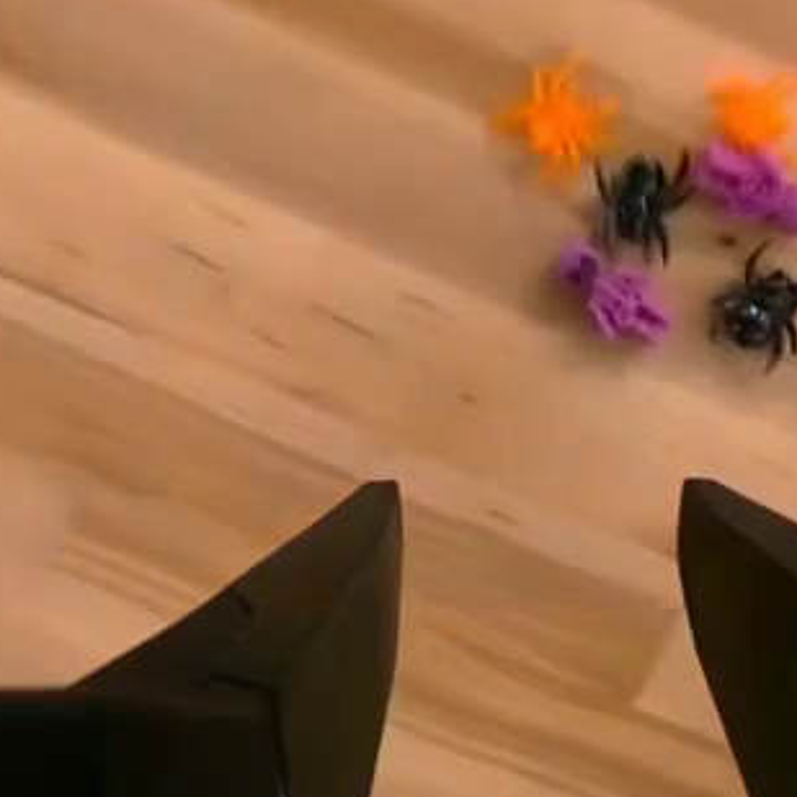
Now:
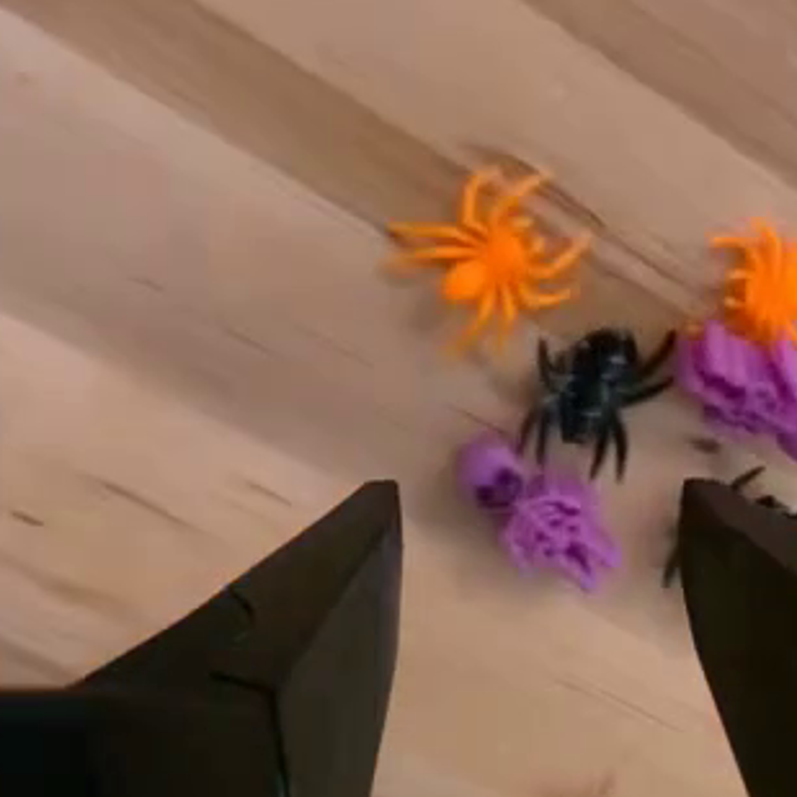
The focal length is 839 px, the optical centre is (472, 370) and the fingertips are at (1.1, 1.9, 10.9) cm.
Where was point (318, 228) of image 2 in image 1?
[444, 117]
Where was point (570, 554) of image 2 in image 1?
[639, 315]
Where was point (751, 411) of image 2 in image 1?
[747, 196]
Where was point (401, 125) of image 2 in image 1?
[486, 42]
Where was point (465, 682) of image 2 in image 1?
[575, 439]
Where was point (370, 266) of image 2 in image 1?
[478, 136]
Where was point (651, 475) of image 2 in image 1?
[688, 262]
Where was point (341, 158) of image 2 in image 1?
[453, 68]
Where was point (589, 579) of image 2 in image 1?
[655, 333]
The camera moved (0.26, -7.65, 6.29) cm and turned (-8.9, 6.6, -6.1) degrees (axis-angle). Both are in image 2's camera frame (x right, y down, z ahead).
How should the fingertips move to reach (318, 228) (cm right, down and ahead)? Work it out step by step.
Match in image 1: (444, 117)
Lens distortion: small
With the camera's turn undone = (444, 117) rotated by (8.9, -6.6, 6.1) degrees = (378, -43)
Parallax in y = -43 - 228 = -271 px
Pixels from centre = -43 - 370 = -413 px
Depth = (focal length × move down - pixels from centre × move ahead) / parallax = (839 × (-7.65) - (-413) × 6.29) / (-271) = (-6418.35 - (-2597.77)) / (-271) = -3820.58 / (-271) = 14.1 cm
Right of the camera = (x - centre x) × depth / focal length = (318 - 472) × 14.1 / 839 = -2.6 cm
Down from the camera = (y - centre y) × depth / focal length = (228 - 370) × 14.1 / 839 = -2.4 cm
From the fingertips = (right, down, depth) - fingertips = (-2.6, -2.4, 14.1) - (1.1, 1.9, 10.9) = (-3.7, -4.3, 3.2) cm
Between the fingers? no
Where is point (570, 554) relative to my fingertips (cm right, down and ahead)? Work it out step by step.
Match in image 1: (639, 315)
Lens distortion: small
With the camera's turn undone = (639, 315) rotated by (8.9, -6.6, 6.1) degrees = (555, 197)
Parallax in y = 197 - 554 = -357 px
Pixels from centre = 197 - 370 = -173 px
Depth = (focal length × move down - pixels from centre × move ahead) / parallax = (839 × (-7.65) - (-173) × 6.29) / (-357) = (-6418.35 - (-1088.17)) / (-357) = -5330.18 / (-357) = 14.9 cm
Right of the camera = (x - centre x) × depth / focal length = (570 - 472) × 14.9 / 839 = 1.7 cm
Down from the camera = (y - centre y) × depth / focal length = (554 - 370) × 14.9 / 839 = 3.3 cm
From the fingertips = (right, down, depth) - fingertips = (1.7, 3.3, 14.9) - (1.1, 1.9, 10.9) = (0.6, 1.4, 4.0) cm
Between the fingers? no
